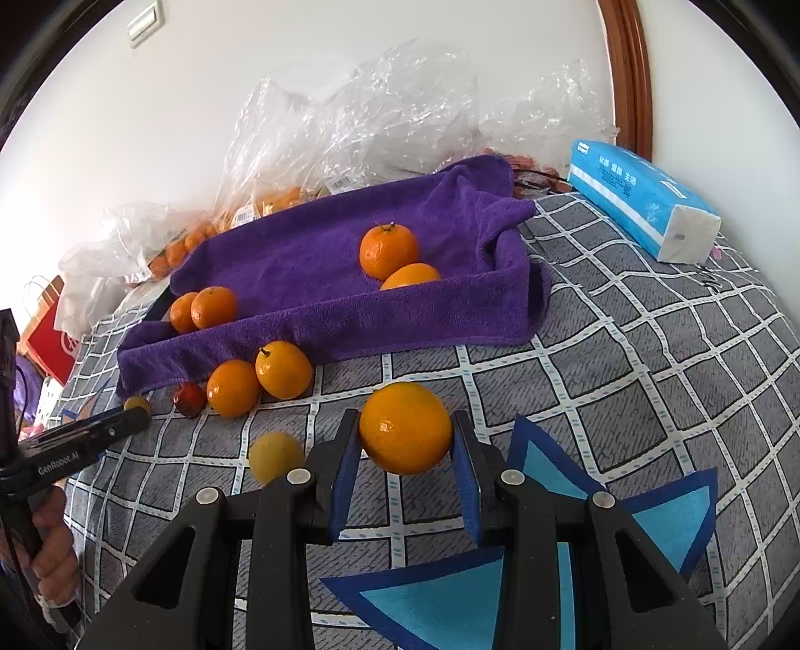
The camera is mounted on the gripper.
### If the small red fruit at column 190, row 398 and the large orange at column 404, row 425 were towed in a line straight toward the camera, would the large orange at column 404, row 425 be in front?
Yes.

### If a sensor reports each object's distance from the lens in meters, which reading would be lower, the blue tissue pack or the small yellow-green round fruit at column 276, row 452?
The small yellow-green round fruit.

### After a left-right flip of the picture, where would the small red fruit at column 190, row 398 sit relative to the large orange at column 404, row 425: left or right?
Right.

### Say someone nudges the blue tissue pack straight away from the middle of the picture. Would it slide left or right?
Right.

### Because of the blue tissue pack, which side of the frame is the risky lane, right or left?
Right.

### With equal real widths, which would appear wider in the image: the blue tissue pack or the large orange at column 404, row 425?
The large orange.

